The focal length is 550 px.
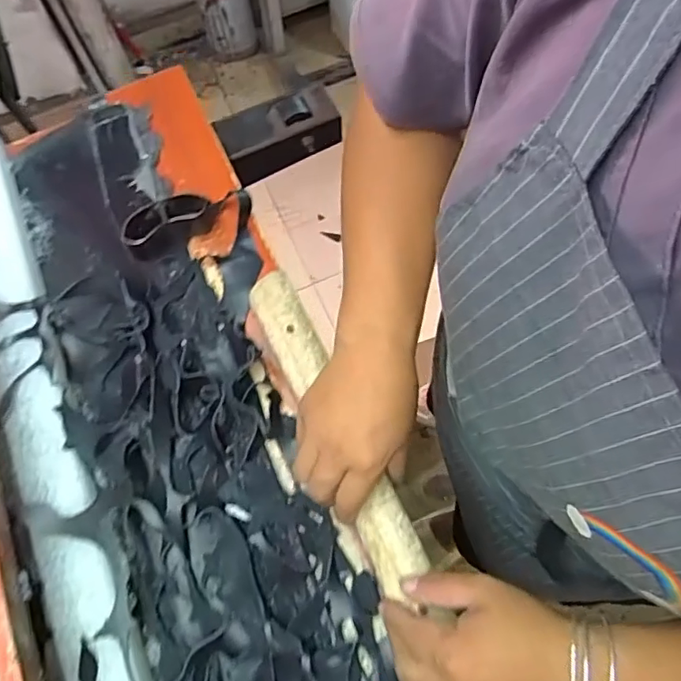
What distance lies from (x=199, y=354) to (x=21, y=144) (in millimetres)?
342

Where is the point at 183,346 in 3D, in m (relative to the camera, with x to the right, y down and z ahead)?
(-0.143, 0.005, 0.498)

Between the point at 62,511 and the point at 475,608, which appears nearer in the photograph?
the point at 475,608

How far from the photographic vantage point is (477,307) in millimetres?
279

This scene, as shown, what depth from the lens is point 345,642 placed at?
402 mm

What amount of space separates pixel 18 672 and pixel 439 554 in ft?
3.237

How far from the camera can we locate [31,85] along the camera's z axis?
174.3 centimetres

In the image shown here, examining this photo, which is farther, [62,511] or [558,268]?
[62,511]

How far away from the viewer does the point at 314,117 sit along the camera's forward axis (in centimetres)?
63.2

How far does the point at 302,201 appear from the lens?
1.730 metres

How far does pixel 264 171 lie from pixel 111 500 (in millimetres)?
409

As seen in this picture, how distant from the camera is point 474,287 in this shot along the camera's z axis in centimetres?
27.5

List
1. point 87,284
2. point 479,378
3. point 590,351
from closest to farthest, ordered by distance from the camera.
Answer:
point 590,351, point 479,378, point 87,284

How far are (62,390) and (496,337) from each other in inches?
14.80

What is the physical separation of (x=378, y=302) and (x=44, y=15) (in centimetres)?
178.6

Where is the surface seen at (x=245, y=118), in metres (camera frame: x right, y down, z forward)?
(-0.110, -0.256, 0.633)

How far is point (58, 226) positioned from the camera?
56.8 cm

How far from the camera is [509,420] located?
0.292 metres

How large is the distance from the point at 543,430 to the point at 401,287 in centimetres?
15.3

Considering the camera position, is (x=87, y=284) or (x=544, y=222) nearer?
(x=544, y=222)

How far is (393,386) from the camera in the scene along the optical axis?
0.375 meters

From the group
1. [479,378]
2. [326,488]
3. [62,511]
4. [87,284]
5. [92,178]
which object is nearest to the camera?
[479,378]

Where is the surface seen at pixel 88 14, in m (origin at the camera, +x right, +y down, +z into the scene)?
(-0.772, -1.000, 1.682)
